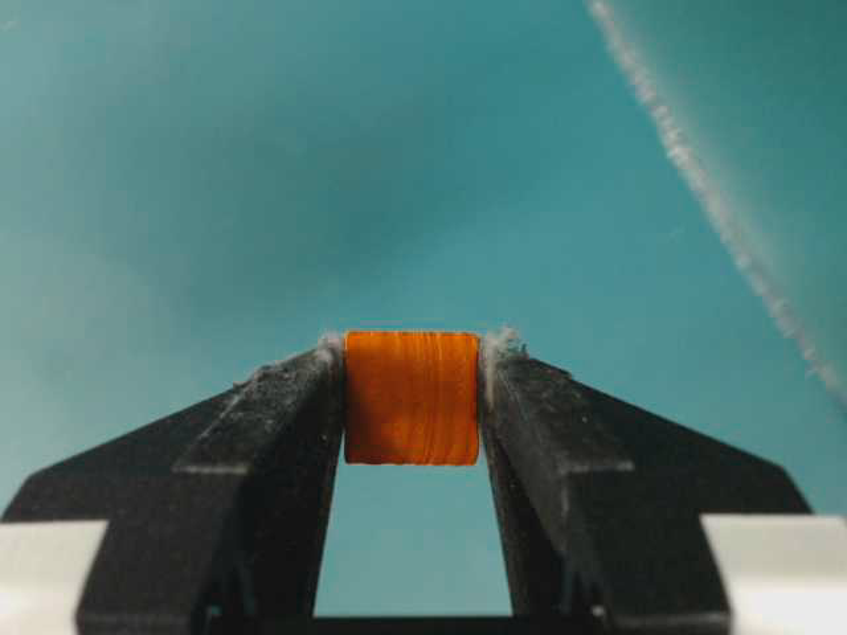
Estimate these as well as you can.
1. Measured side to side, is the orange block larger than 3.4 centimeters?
No.
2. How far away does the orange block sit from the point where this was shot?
Somewhere near 14.0 centimeters.
